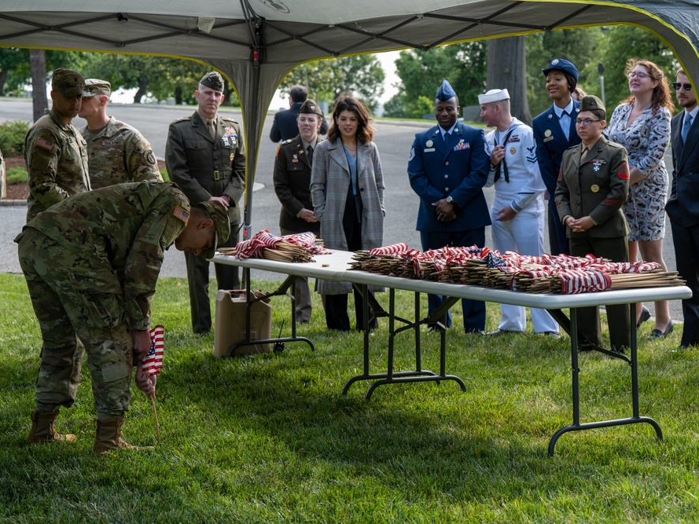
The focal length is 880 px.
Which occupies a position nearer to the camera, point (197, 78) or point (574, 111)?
point (574, 111)

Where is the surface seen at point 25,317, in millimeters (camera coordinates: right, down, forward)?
(-3136, 541, 8574)

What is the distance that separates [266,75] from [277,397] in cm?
349

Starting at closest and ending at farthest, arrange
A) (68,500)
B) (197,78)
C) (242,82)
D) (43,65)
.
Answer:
(68,500)
(242,82)
(43,65)
(197,78)

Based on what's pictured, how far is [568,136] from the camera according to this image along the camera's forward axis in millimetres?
7223

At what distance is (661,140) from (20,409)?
16.9ft

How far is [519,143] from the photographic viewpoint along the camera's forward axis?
746 centimetres

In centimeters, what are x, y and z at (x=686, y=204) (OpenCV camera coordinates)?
(256, -44, 669)

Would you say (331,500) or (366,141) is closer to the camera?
(331,500)

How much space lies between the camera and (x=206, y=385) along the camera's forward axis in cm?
619

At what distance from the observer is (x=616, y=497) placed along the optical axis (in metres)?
3.87

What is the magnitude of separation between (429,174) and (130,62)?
46370 mm

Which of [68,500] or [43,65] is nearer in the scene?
[68,500]

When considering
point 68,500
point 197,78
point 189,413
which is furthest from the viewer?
point 197,78

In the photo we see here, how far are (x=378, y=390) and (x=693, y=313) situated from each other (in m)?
2.61

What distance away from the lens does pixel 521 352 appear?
271 inches

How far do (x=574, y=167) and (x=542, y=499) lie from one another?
352 centimetres

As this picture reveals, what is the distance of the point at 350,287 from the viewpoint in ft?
25.5

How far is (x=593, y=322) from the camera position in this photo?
6914 mm

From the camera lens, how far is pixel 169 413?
542 cm

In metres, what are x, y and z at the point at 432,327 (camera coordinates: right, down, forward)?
(0.75, 0.60, 8.05)

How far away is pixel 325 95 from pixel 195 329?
160 feet

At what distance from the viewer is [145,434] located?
500 centimetres
